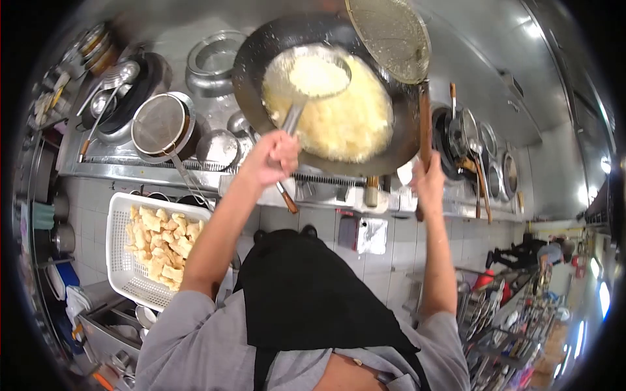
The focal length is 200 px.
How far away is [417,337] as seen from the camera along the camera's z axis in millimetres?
236

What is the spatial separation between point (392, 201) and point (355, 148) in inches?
14.94

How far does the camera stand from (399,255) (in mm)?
1809

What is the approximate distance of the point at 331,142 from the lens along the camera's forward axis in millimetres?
637

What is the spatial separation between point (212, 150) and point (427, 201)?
2.675ft

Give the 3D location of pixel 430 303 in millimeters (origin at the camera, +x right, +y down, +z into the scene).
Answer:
(253, 234, 356)

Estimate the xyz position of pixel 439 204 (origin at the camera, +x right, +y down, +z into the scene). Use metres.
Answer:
(0.252, 0.009, 0.362)

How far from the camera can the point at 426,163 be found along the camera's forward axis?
15.59 inches

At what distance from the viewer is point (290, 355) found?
0.159 m

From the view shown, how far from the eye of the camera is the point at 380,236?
1.362m

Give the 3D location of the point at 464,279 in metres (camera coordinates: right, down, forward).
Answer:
(1.694, 0.916, 1.729)

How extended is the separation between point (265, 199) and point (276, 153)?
1.367 ft

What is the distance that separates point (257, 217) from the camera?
1481mm

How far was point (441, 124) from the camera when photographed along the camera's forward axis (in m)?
0.933

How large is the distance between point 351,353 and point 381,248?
127.8 centimetres

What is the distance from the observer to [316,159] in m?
0.624

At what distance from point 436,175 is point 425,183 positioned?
32mm

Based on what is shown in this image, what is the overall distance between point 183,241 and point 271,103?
0.537 meters
